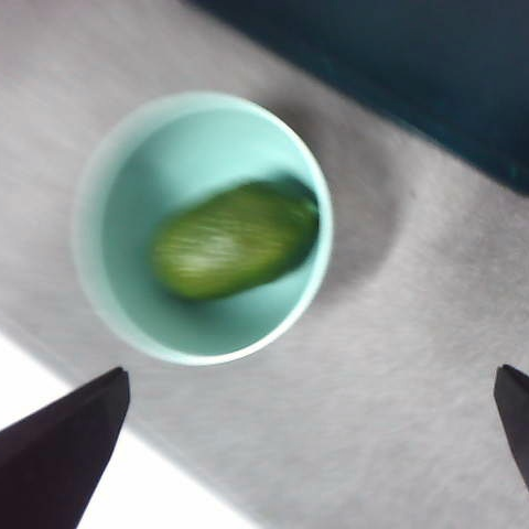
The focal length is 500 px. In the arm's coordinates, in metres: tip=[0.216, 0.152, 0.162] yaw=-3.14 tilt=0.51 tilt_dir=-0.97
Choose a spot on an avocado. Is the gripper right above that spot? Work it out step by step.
Avocado: pixel (234, 238)
Where the gripper would land: (393, 334)
Error right in the picture ≈ -0.066 m
Error up in the picture ≈ 0.045 m
Picture right, in the arm's axes = (cos(yaw), sin(yaw)) = (cos(-3.14), sin(-3.14)) = (-1.000, -0.002)
Picture up, in the arm's axes = (-sin(yaw), cos(yaw)) = (0.002, -1.000)
Move = error right × picture right + error up × picture up = -0.066 × (-1.000, -0.002) + 0.045 × (0.002, -1.000) = (0.066, -0.045) m
Target = tip + move = (0.216, 0.152) + (0.066, -0.045) = (0.282, 0.107) m
Length of the move = √(0.066² + (-0.045)²) = 0.080 m
Lined up (within 0.02 m)? 0.080 ≥ 0.02, so no
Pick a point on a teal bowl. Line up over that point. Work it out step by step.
Teal bowl: pixel (187, 160)
Where the gripper would land: (393, 334)
Error right in the picture ≈ -0.102 m
Error up in the picture ≈ 0.088 m
Picture right, in the arm's axes = (cos(yaw), sin(yaw)) = (cos(-3.14), sin(-3.14)) = (-1.000, -0.002)
Picture up, in the arm's axes = (-sin(yaw), cos(yaw)) = (0.002, -1.000)
Move = error right × picture right + error up × picture up = -0.102 × (-1.000, -0.002) + 0.088 × (0.002, -1.000) = (0.102, -0.088) m
Target = tip + move = (0.216, 0.152) + (0.102, -0.088) = (0.318, 0.064) m
Length of the move = √(0.102² + (-0.088)²) = 0.135 m
Already lined up (within 0.02 m)? 0.135 ≥ 0.02, so no
